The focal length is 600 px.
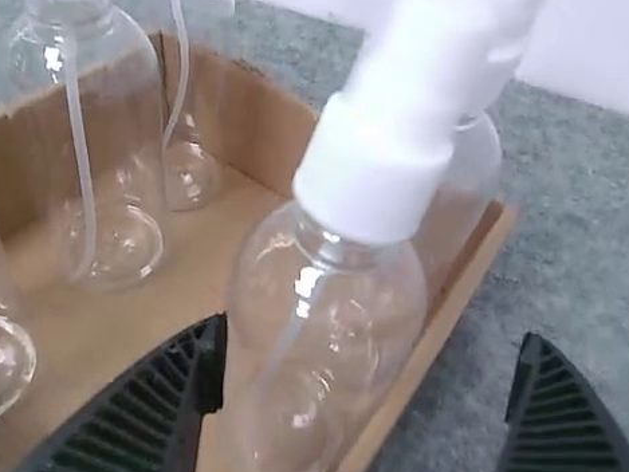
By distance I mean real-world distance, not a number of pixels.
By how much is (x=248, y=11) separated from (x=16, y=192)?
0.193 metres

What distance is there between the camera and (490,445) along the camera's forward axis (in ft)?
0.661

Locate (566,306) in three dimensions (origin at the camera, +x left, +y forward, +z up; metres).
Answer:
(-0.097, 0.239, -0.027)

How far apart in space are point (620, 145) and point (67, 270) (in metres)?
0.261

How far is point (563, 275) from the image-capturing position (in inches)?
9.76

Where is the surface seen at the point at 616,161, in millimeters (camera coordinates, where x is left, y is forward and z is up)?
(-145, 295, 36)

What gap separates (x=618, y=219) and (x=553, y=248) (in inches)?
1.57

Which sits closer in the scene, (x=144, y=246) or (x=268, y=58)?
(x=144, y=246)

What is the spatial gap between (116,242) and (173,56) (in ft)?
0.219

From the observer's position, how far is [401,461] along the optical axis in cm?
19.5

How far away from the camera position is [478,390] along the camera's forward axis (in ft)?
0.697

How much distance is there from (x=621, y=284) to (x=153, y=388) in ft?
0.695

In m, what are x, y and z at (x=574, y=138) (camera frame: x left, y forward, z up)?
(-0.129, 0.303, 0.048)

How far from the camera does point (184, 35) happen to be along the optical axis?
0.188 m

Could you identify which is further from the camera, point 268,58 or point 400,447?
point 268,58

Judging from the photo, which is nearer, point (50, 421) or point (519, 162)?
point (50, 421)

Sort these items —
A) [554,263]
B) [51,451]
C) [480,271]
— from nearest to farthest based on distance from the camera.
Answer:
1. [51,451]
2. [480,271]
3. [554,263]

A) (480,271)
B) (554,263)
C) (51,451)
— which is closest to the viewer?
(51,451)

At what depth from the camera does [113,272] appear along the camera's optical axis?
21.1 centimetres

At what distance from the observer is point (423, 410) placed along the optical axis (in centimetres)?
20.6

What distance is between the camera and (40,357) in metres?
0.195

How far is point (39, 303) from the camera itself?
0.208 m

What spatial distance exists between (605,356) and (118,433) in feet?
0.639
